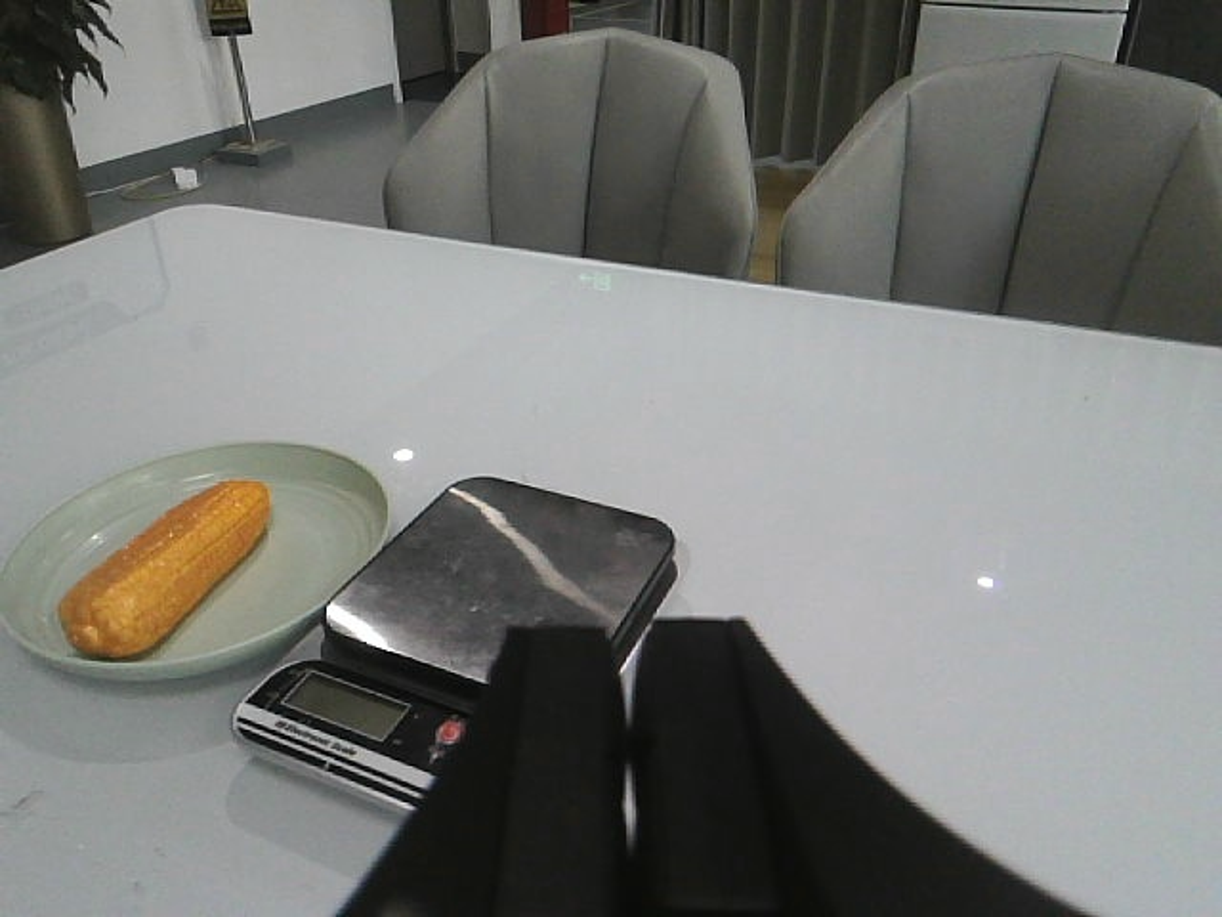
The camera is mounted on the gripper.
Is the gripper opening of 6 centimetres wide enough to fit around the corn? (yes/no)
yes
how far and which way, in camera directions (left/right, up/down, forward/back), is the plate at x=329, y=505 from the corn at x=146, y=587? Use centimeters.
5.5 to the right / 3.1 up / 11.0 forward
